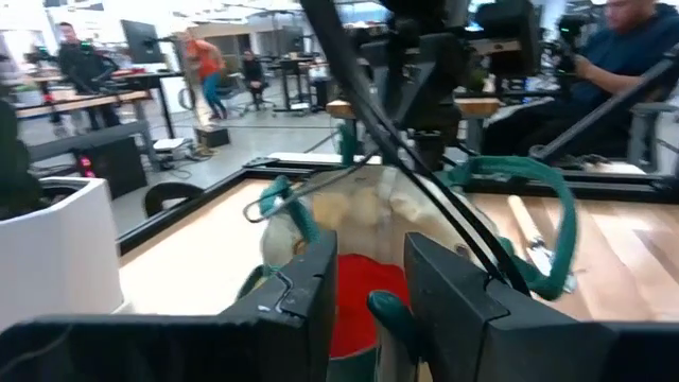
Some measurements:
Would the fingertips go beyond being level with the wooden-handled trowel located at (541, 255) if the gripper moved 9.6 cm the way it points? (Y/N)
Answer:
N
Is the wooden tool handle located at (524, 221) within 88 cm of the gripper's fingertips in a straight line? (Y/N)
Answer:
Y
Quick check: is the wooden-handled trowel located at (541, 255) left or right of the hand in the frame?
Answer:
right
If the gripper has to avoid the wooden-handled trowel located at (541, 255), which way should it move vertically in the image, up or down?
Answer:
up
